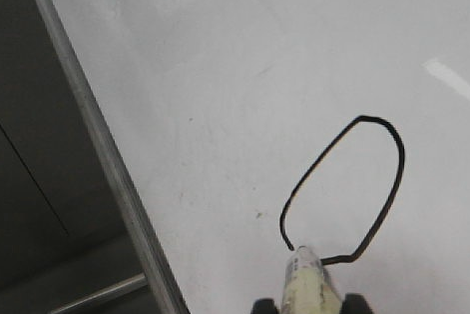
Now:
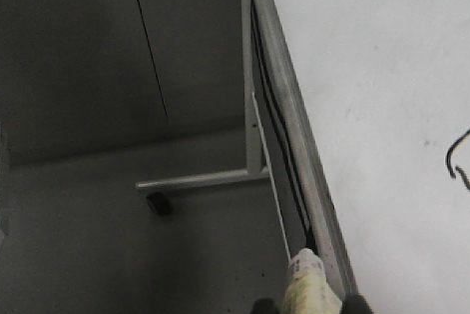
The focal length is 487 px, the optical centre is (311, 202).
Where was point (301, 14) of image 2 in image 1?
[119, 103]
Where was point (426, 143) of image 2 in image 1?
[258, 215]
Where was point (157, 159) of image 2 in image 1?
[68, 279]
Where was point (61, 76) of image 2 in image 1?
out of view
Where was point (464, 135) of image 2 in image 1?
[290, 197]
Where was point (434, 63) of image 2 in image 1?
[245, 125]
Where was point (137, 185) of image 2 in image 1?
out of view
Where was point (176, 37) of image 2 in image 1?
[51, 150]
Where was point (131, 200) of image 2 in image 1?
out of view
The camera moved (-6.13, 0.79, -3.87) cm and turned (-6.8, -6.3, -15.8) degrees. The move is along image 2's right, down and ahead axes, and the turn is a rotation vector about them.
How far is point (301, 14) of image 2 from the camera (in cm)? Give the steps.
Match in image 1: (119, 103)
Lens distortion: small
Corrected for the turn = (119, 103) rotated by (6.8, 6.3, 15.8) degrees = (214, 4)
Parallax in x = 214 − 301 = -87 px
Pixels from centre = 214 − 311 = -97 px
Depth = (focal length × move right − pixels from centre × move ahead) / parallax = (487 × (-6.13) − (-97) × (-3.87)) / (-87) = (-2985.31 − 375.39) / (-87) = -3360.7 / (-87) = 38.6 cm
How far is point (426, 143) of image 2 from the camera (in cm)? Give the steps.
Match in image 1: (258, 215)
Lens distortion: small
Corrected for the turn = (258, 215) rotated by (6.8, 6.3, 15.8) degrees = (317, 150)
Parallax in x = 317 − 426 = -109 px
Pixels from centre = 317 − 311 = 6 px
Depth = (focal length × move right − pixels from centre × move ahead) / parallax = (487 × (-6.13) − 6 × (-3.87)) / (-109) = (-2985.31 − (-23.22)) / (-109) = -2962.09 / (-109) = 27.2 cm
